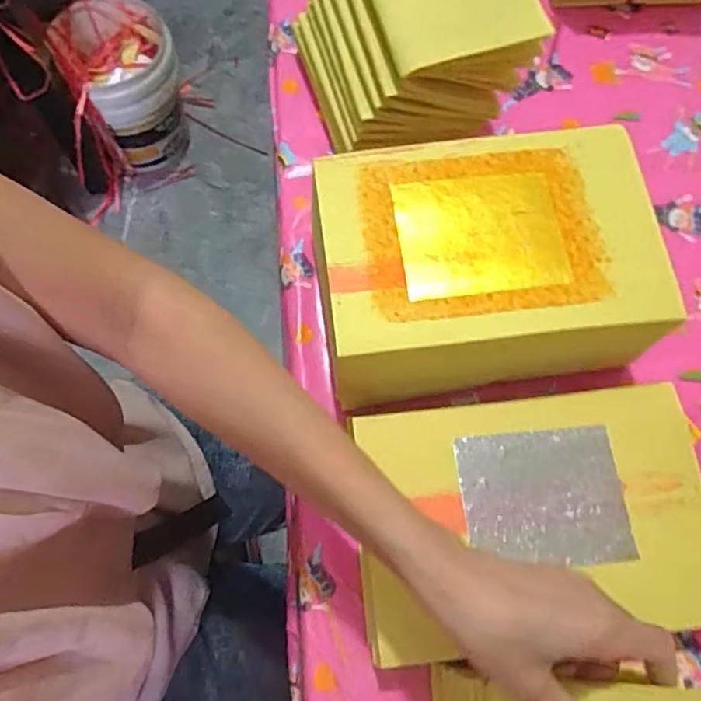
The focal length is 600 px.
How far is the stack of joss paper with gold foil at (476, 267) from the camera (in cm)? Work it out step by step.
Edge pixels: (319, 289), (660, 230)
Real size: about 25.9 cm
Size in the image = sqrt((660 - 319)^2 + (289 - 230)^2) = 346 px
Depth = focal length * real size / size in the image = 600 * 25.9 / 346 = 44.9 cm
